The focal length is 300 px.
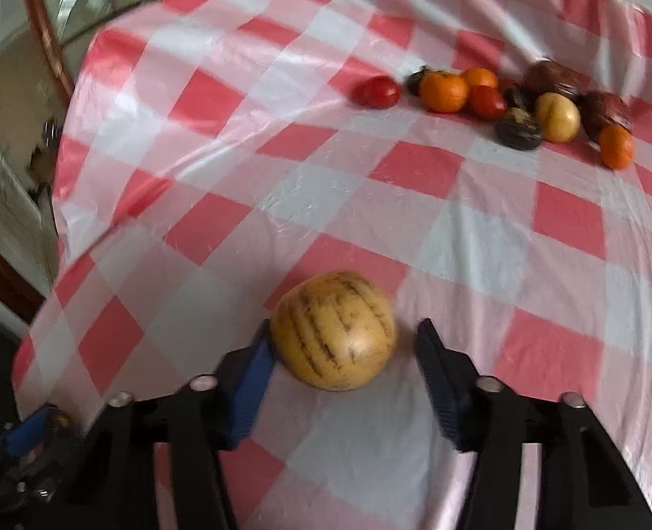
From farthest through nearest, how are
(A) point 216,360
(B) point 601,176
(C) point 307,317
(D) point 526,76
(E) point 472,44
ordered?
(E) point 472,44 > (D) point 526,76 > (B) point 601,176 > (A) point 216,360 > (C) point 307,317

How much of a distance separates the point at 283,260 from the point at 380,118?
17.4 centimetres

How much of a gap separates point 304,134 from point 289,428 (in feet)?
0.774

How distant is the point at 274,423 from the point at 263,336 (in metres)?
0.042

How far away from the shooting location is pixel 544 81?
0.186 m

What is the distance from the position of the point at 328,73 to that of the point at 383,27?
0.123 metres

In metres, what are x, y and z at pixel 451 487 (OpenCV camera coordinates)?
(0.046, 0.087, 0.085)

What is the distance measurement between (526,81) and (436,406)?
0.309m

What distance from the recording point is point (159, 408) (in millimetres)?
72

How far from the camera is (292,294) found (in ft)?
0.377

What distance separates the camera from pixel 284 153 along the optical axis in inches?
9.44

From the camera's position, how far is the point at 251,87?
0.238 m

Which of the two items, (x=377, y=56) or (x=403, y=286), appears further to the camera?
(x=377, y=56)

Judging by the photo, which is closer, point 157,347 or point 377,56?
point 157,347

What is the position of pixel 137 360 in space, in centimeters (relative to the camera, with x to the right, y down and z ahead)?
(-11.2, 5.7, 14.6)

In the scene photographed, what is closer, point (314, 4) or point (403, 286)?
point (403, 286)

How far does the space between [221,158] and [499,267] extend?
0.247 metres

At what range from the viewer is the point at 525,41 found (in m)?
0.204

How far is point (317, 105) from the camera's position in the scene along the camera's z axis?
0.901ft

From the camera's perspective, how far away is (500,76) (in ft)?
0.806

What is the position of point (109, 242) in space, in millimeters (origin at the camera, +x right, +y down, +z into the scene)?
(-199, -18, 221)

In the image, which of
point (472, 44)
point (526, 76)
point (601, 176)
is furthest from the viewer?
point (472, 44)

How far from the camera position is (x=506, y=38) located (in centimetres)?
21.3
